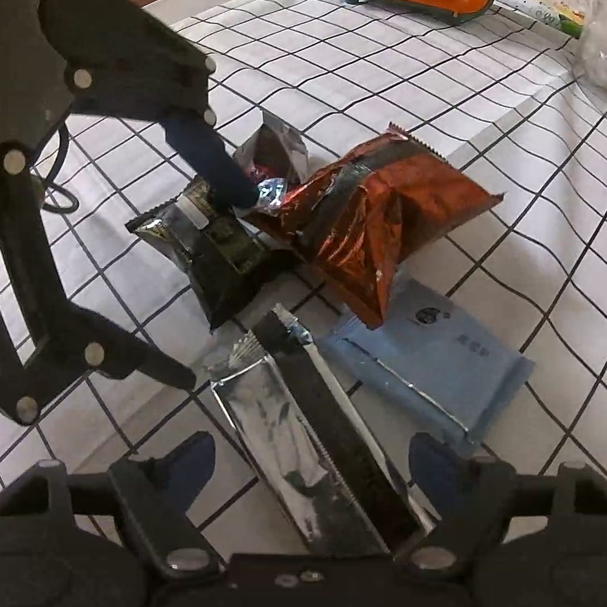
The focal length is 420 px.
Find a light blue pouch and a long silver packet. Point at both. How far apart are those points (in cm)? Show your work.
Light blue pouch: at (431, 359), depth ≈ 16.8 cm
Long silver packet: at (307, 440), depth ≈ 15.4 cm
Gap across the image ≈ 6.0 cm
Depth gap = 16.8 - 15.4 = 1.4 cm
Distance = √(gap across the image² + depth gap²) = √(6.0² + 1.4²) = 6.2 cm
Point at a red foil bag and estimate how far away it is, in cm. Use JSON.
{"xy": [391, 198], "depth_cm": 16.3}
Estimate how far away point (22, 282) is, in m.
0.092
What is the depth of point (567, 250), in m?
0.212
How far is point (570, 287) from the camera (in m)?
0.202
